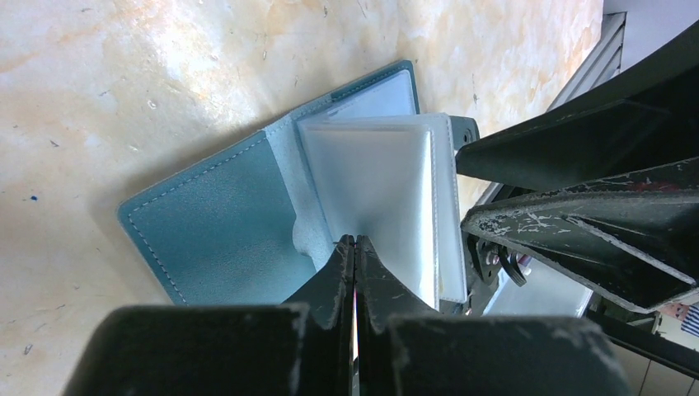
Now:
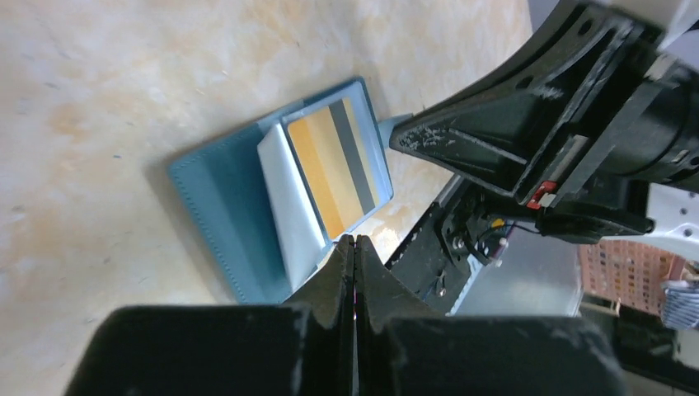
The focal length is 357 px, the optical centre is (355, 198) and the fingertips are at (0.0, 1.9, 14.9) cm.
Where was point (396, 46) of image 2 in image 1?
[452, 15]
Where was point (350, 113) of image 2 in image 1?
[391, 114]
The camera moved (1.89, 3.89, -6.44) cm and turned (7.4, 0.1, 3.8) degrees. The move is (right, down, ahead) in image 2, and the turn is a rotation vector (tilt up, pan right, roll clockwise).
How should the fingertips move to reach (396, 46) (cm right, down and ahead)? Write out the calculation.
Same point in image 1: (452, 15)
Lens distortion: small
Corrected for the turn = (452, 15) rotated by (-7.4, -0.1, -3.8) degrees = (436, 64)
Disparity in x = 436 − 396 = 40 px
Pixels from centre = 436 − 355 = 81 px
Depth = (focal length × move right − pixels from centre × move ahead) ÷ disparity = (357 × 1.89 − 81 × (-6.44)) ÷ 40 = (674.73 − (-521.64)) ÷ 40 = 1196.37 ÷ 40 = 29.9 cm
Right of the camera = (x − centre x) × depth ÷ focal length = (396 − 355) × 29.9 ÷ 357 = 3.4 cm
Down from the camera = (y − centre y) × depth ÷ focal length = (46 − 198) × 29.9 ÷ 357 = -12.7 cm
From the fingertips = (right, down, depth) − fingertips = (3.4, -12.7, 29.9) − (0.0, 1.9, 14.9) = (3.4, -14.6, 15.0) cm
Between the fingers? no
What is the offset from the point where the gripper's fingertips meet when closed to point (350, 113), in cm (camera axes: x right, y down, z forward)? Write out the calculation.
Same point in image 1: (391, 114)
Lens distortion: small
Corrected for the turn = (391, 114) rotated by (-7.4, -0.1, -3.8) degrees = (386, 159)
Disparity in y = 159 − 113 = 46 px
Pixels from centre = 159 − 198 = -39 px
Depth = (focal length × move down − pixels from centre × move ahead) ÷ disparity = (357 × 3.89 − (-39) × (-6.44)) ÷ 46 = (1388.73 − 251.16) ÷ 46 = 1137.57 ÷ 46 = 24.7 cm
Right of the camera = (x − centre x) × depth ÷ focal length = (350 − 355) × 24.7 ÷ 357 = -0.3 cm
Down from the camera = (y − centre y) × depth ÷ focal length = (113 − 198) × 24.7 ÷ 357 = -5.9 cm
From the fingertips = (right, down, depth) − fingertips = (-0.3, -5.9, 24.7) − (0.0, 1.9, 14.9) = (-0.3, -7.8, 9.8) cm
Between the fingers? no
